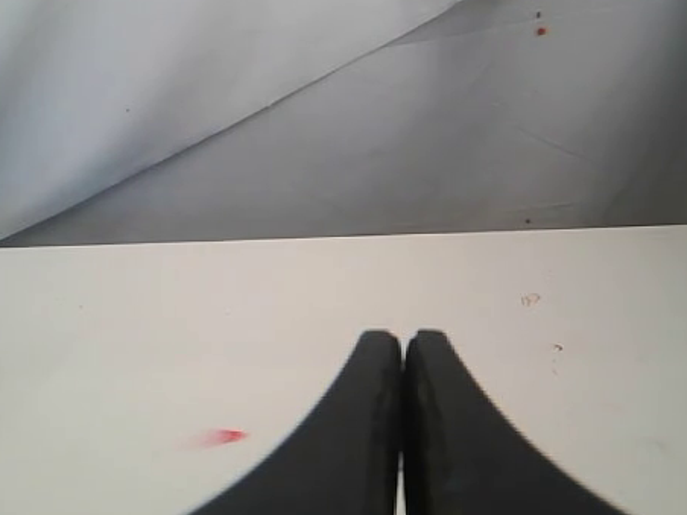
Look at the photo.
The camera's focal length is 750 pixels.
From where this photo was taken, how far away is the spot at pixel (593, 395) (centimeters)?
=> I'd say 47.1 centimeters.
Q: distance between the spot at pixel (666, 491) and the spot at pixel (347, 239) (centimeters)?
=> ~37.8 centimeters
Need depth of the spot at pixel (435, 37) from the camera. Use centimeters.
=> I'd estimate 85.2 centimeters.
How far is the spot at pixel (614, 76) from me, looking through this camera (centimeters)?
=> It's roughly 85.3 centimeters from the lens.
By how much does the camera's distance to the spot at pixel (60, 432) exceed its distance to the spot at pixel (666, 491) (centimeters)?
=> Approximately 9.7 centimeters.
